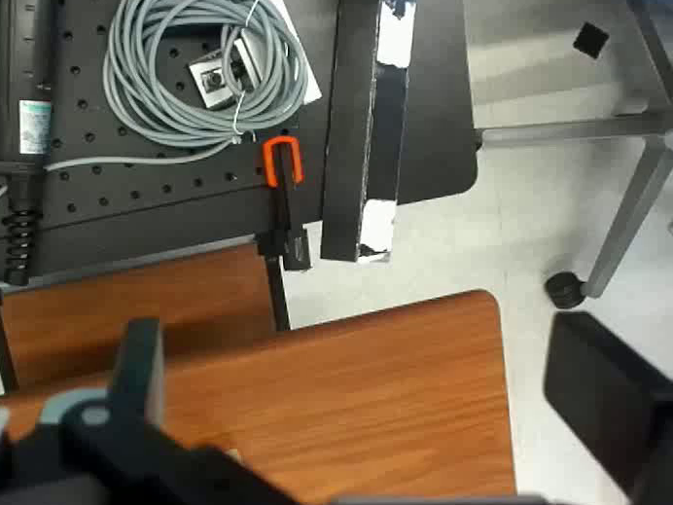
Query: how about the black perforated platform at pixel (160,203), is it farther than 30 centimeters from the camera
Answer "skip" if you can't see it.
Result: Yes
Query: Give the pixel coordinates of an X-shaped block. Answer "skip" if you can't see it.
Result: skip
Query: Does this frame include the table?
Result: Yes
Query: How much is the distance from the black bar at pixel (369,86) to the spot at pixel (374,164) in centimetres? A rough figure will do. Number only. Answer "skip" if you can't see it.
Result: 6
